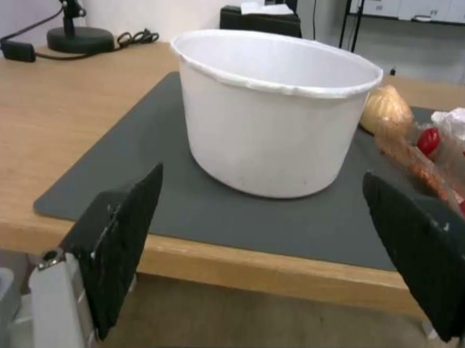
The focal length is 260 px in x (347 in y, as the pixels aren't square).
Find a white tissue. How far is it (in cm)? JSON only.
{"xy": [251, 7], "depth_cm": 65.5}
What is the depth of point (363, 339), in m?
1.04
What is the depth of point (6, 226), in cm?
21.5
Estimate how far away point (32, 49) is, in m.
0.51
